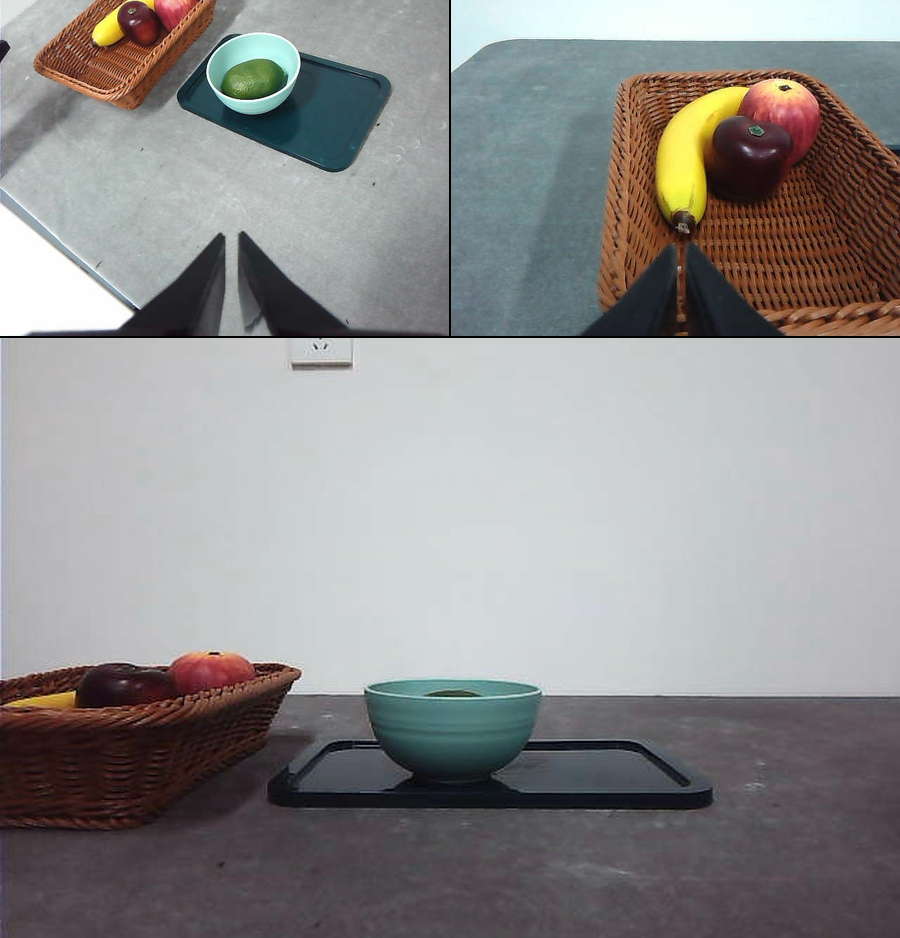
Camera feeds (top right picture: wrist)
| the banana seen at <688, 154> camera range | 29 centimetres |
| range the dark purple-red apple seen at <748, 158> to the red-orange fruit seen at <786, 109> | 7 centimetres |
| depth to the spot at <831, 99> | 35 centimetres |
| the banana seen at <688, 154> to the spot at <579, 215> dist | 10 centimetres |
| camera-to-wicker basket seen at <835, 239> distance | 28 centimetres |
